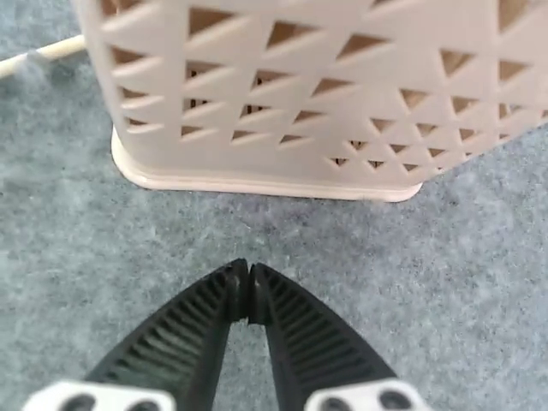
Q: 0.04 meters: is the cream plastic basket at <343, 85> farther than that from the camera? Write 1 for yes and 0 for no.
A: 1
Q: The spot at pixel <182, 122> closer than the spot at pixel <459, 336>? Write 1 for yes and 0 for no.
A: 1
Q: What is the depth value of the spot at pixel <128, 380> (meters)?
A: 0.078 meters
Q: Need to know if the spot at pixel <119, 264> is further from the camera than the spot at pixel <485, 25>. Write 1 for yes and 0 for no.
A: 1
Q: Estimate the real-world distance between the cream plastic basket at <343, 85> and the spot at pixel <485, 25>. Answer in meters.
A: 0.032 meters
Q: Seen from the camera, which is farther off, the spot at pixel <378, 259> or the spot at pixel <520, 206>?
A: the spot at pixel <520, 206>
